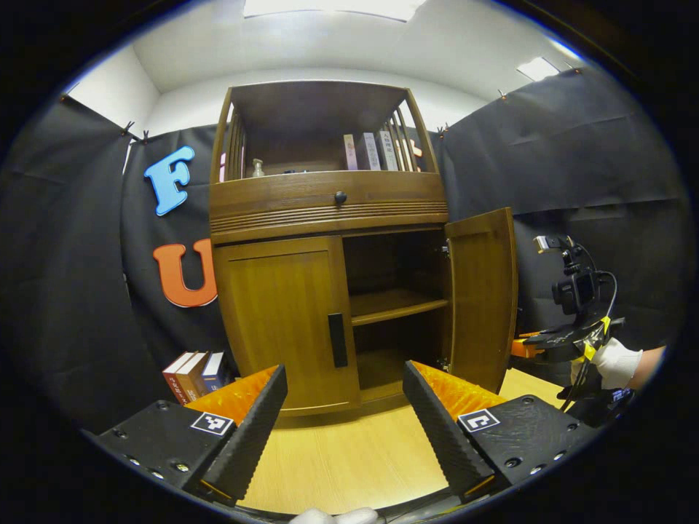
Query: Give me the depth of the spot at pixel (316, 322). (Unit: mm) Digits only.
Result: 463
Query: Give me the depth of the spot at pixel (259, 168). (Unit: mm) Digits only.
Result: 720
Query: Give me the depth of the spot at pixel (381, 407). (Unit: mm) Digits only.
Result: 561
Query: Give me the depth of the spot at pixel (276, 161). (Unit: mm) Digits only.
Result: 773
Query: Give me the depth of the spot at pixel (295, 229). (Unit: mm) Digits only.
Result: 449
